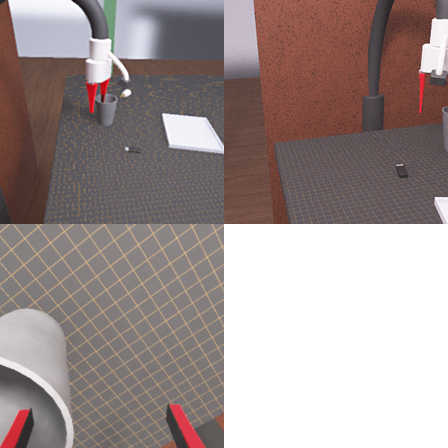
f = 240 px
Input: For point 176,277 and point 189,376, whose distance to the camera is larger?
1. point 176,277
2. point 189,376
Output: 2
Input: Tell me the distance from the viewpoint to point 163,326.
1. 81.1 centimetres
2. 40.0 centimetres
3. 19.8 centimetres
4. 9.7 centimetres
Output: 3
Input: What distance separates point 192,262 from the camera?
1. 18.0 centimetres
2. 28.7 centimetres
Output: 1
Input: Depth reading at point 76,334?
1. 49.3 centimetres
2. 12.1 centimetres
3. 30.9 centimetres
4. 19.3 centimetres
Output: 4
Input: Find the depth of point 153,235.
1. 27.4 centimetres
2. 44.0 centimetres
3. 17.1 centimetres
Output: 3
Input: Using depth, how far is point 76,334 from point 192,262?
1. 10.3 centimetres
2. 15.6 centimetres
3. 23.6 centimetres
Output: 1
